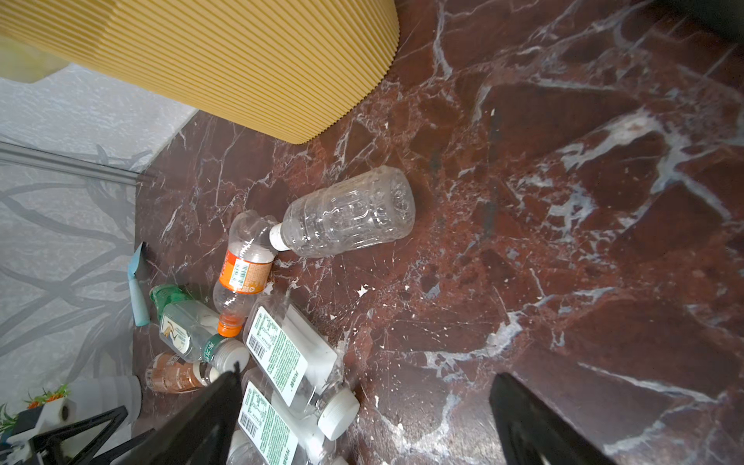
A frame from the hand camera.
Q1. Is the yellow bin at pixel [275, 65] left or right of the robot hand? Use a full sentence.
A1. The yellow bin at pixel [275, 65] lies to the gripper's left.

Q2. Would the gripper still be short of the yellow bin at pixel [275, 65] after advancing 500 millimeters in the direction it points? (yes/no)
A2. no

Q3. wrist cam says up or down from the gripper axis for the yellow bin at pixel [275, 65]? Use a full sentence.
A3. For pointing at the yellow bin at pixel [275, 65], the required shift in the wrist image is up.

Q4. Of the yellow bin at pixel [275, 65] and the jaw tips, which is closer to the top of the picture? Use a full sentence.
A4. The yellow bin at pixel [275, 65] is nearer the top of the picture than the jaw tips.

